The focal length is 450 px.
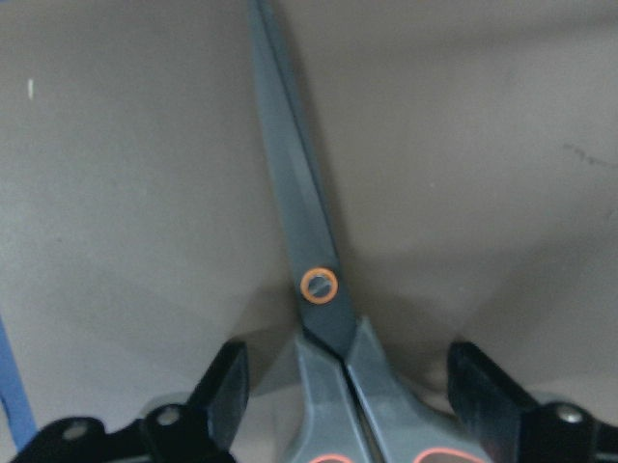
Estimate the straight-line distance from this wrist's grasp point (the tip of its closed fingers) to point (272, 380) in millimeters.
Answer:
30

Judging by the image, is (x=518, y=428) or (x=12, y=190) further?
(x=12, y=190)

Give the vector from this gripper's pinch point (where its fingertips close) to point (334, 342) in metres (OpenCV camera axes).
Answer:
(-0.005, -0.023, -0.021)

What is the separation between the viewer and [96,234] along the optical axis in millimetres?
139

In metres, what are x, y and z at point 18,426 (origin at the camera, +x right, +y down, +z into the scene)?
(-0.102, 0.068, 0.153)

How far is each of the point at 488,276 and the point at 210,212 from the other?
88mm

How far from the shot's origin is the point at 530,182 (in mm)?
132

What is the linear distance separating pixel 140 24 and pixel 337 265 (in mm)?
89

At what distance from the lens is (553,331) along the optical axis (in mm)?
142

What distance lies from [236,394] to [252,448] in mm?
35

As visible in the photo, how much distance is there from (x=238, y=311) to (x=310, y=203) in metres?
0.04

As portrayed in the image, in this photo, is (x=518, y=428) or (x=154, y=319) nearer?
(x=518, y=428)

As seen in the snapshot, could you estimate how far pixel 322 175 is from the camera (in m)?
0.13

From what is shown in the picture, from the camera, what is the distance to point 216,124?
13.1 centimetres

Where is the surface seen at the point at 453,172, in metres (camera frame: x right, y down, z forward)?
(0.041, -0.017, 0.132)

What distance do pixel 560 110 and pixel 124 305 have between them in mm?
145

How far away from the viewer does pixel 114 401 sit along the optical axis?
0.15m

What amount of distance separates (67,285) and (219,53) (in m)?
0.09

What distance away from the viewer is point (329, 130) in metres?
0.13

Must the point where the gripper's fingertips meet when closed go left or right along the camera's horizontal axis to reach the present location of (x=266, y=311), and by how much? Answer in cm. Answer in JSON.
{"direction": "left", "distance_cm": 2.7}

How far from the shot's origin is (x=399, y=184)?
5.25 inches

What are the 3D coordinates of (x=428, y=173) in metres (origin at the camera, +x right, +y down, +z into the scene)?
(0.034, -0.017, 0.132)

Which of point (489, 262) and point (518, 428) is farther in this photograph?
point (489, 262)

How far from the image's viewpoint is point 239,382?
136 millimetres
